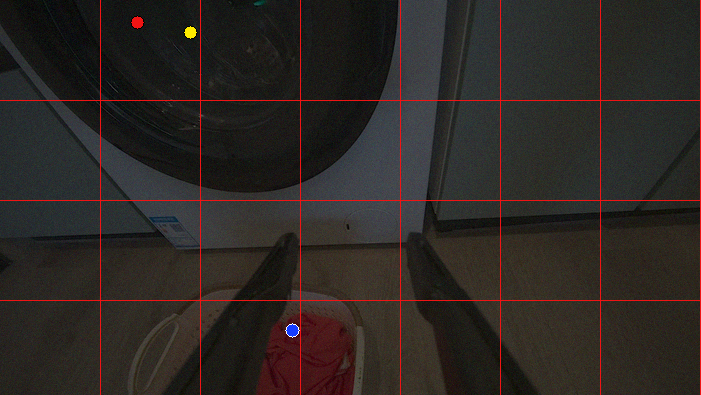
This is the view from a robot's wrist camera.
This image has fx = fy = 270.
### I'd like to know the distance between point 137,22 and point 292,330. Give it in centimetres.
49.8cm

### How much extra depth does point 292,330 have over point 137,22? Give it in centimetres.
11.0cm

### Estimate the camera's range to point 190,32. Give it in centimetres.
34.8cm

